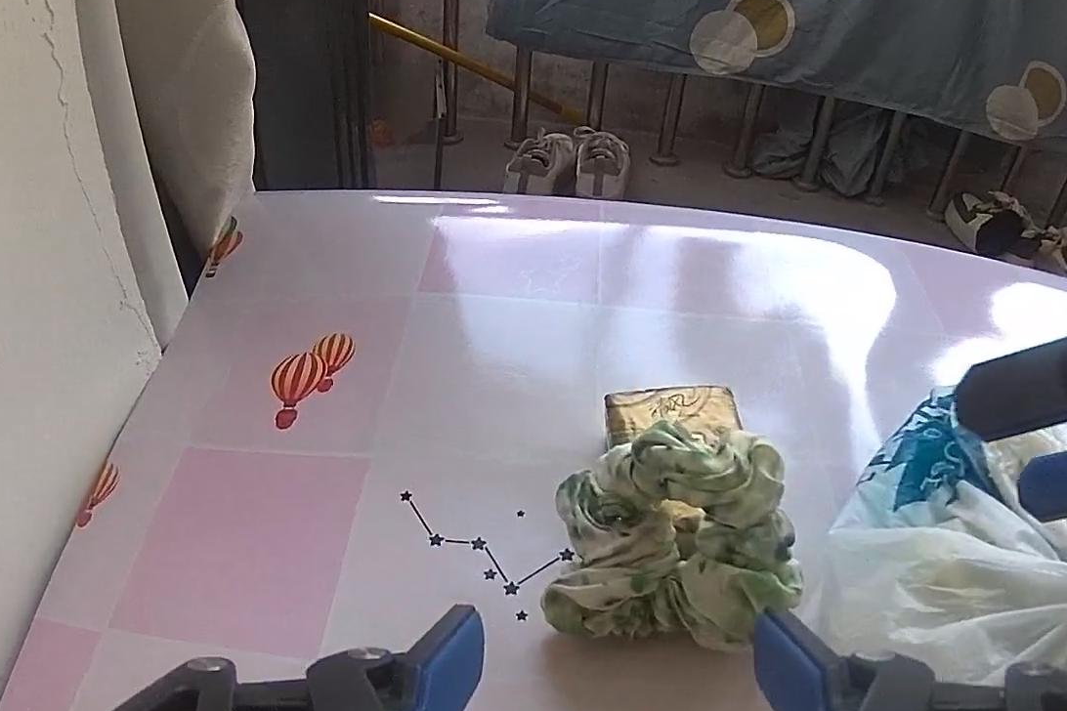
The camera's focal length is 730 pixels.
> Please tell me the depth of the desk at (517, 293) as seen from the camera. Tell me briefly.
About 375 millimeters.
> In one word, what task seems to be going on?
grasping
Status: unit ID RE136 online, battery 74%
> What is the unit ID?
RE136
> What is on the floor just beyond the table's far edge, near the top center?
It is a pair of light-colored shoes.
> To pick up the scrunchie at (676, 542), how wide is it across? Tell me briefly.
Best guess: 76 millimeters.
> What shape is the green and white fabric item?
a ring
